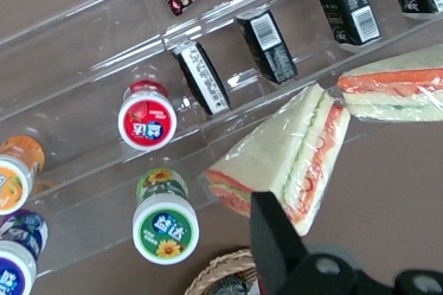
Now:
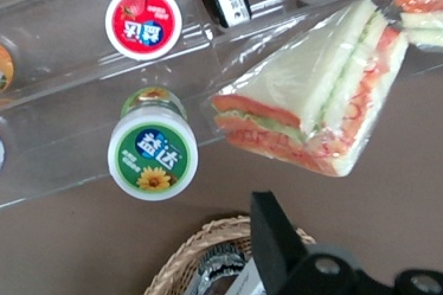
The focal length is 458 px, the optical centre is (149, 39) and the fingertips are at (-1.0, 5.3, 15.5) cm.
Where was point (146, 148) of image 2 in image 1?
[161, 227]
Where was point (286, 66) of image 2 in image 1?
[257, 148]
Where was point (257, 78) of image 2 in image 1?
[237, 159]
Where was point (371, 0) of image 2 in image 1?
[319, 85]
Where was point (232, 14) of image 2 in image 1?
[214, 104]
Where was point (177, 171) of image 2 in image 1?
[184, 241]
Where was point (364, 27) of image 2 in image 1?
[313, 113]
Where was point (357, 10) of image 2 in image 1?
[307, 98]
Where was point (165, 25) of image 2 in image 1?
[164, 123]
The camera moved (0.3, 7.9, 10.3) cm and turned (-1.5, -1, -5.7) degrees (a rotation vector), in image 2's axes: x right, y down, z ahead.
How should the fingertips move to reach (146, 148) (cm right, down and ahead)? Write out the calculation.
In image 1: (161, 227)
Lens distortion: small
Without the rotation = (161, 227) rotated by (1.5, 1, 5.7) degrees = (151, 214)
Parallax in y = 214 - 148 = 66 px
Pixels from centre = 214 - 39 = 175 px
Depth = (focal length × move down - pixels from centre × move ahead) / parallax = (458 × 7.9 - 175 × 10.3) / 66 = (3618.2 - 1802.5) / 66 = 1815.7 / 66 = 27.5 cm
Right of the camera = (x - centre x) × depth / focal length = (146 - 149) × 27.5 / 458 = -0.2 cm
Down from the camera = (y - centre y) × depth / focal length = (148 - 39) × 27.5 / 458 = 6.5 cm
From the fingertips = (right, down, depth) - fingertips = (-0.2, 6.5, 27.5) - (-1.0, 5.3, 15.5) = (0.8, 1.2, 12.0) cm
Between the fingers? no
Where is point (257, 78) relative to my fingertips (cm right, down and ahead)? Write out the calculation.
In image 1: (237, 159)
Lens distortion: small
Without the rotation = (237, 159) rotated by (1.5, 1, 5.7) degrees = (233, 155)
Parallax in y = 155 - 78 = 77 px
Pixels from centre = 155 - 39 = 116 px
Depth = (focal length × move down - pixels from centre × move ahead) / parallax = (458 × 7.9 - 116 × 10.3) / 77 = (3618.2 - 1194.8) / 77 = 2423.4 / 77 = 31.5 cm
Right of the camera = (x - centre x) × depth / focal length = (257 - 149) × 31.5 / 458 = 7.4 cm
Down from the camera = (y - centre y) × depth / focal length = (78 - 39) × 31.5 / 458 = 2.7 cm
From the fingertips = (right, down, depth) - fingertips = (7.4, 2.7, 31.5) - (-1.0, 5.3, 15.5) = (8.4, -2.6, 16.0) cm
Between the fingers? no
